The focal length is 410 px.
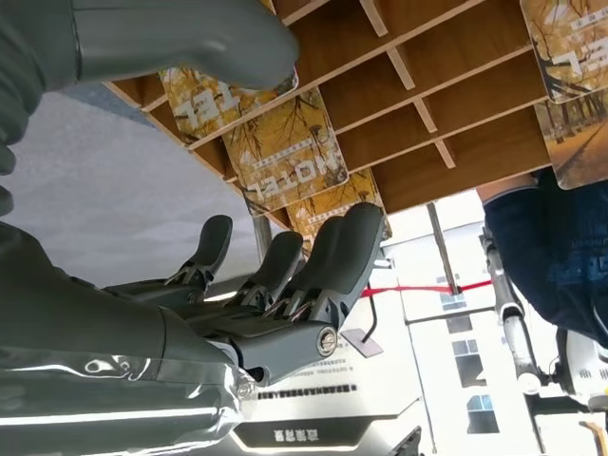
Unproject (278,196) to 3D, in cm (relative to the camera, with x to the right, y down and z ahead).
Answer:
(-1.0, -1.3, 17.1)

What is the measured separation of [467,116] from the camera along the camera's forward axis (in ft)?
0.505

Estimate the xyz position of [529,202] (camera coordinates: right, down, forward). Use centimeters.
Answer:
(32.5, -3.6, 58.9)

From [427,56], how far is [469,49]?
1.3 cm

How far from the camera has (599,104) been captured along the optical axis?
149mm

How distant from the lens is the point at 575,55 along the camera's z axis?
0.122 meters

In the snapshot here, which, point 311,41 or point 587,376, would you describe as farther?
point 587,376

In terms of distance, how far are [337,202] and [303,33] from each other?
7.9 cm

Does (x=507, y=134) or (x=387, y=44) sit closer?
(x=387, y=44)

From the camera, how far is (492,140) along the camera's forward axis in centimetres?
17.2

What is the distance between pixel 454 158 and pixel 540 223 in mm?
482

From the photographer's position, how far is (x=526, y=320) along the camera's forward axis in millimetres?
1570

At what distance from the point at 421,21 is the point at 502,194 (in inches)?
21.52

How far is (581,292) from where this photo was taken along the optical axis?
1.745 feet

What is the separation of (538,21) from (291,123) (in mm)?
88

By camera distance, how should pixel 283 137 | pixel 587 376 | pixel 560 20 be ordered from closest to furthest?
pixel 560 20 < pixel 283 137 < pixel 587 376

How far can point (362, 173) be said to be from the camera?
19.0 cm

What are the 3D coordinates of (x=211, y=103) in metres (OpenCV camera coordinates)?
(-0.033, -0.044, 0.145)

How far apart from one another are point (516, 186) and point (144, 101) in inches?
23.04

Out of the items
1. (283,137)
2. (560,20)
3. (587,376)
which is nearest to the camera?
(560,20)

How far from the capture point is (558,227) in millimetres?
565

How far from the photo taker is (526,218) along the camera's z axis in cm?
58.2

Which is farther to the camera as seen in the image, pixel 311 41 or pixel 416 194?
pixel 416 194
